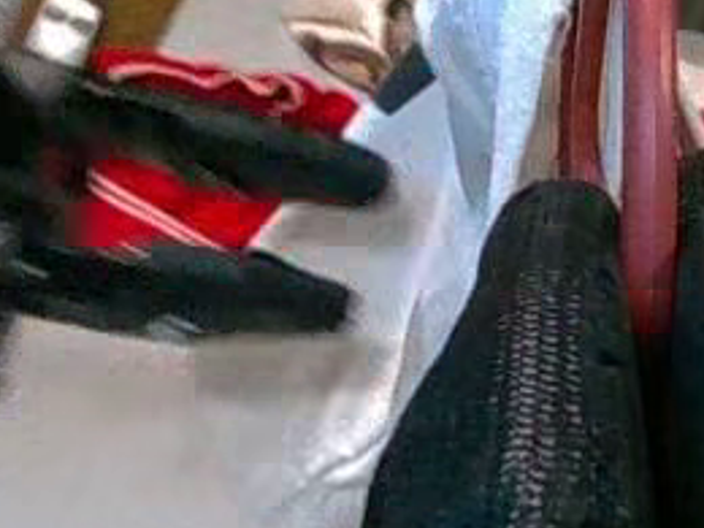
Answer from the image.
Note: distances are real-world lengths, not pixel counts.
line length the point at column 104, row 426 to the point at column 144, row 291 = 20.5 cm
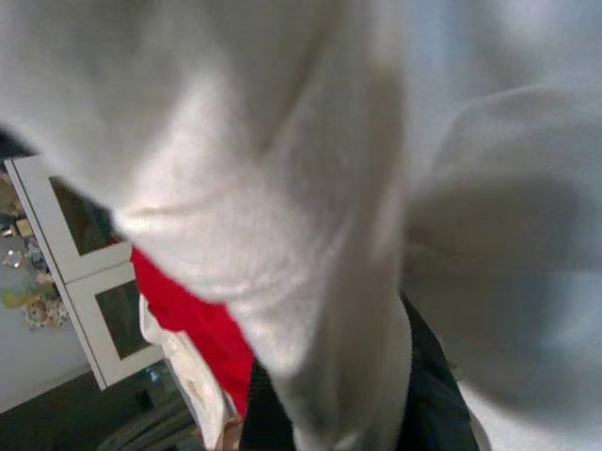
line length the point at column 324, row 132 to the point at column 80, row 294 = 116.6 cm
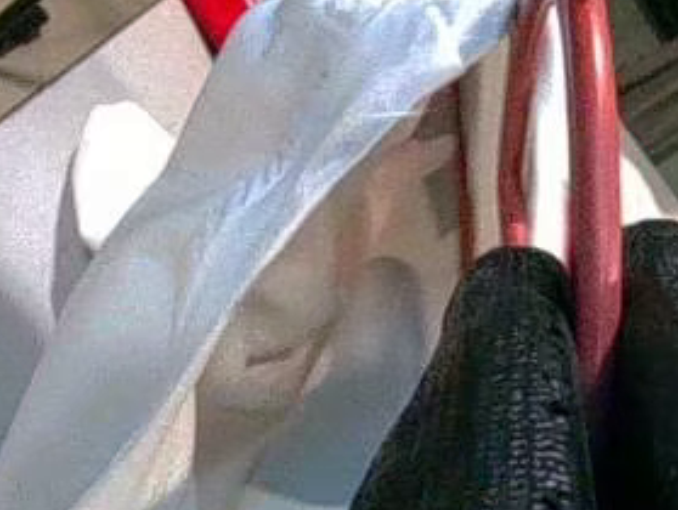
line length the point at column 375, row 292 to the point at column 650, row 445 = 12.9 cm
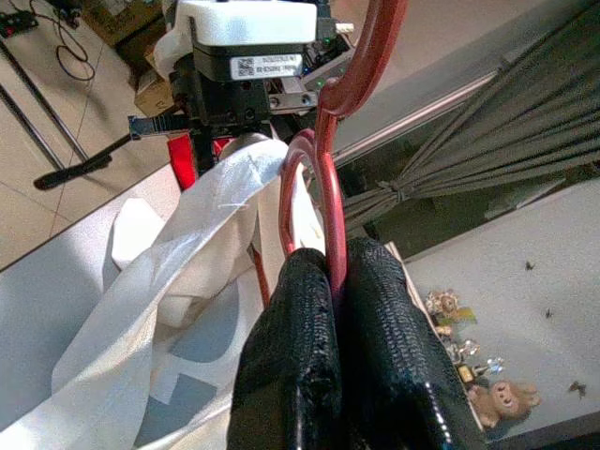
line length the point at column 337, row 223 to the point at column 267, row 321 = 2.5 cm
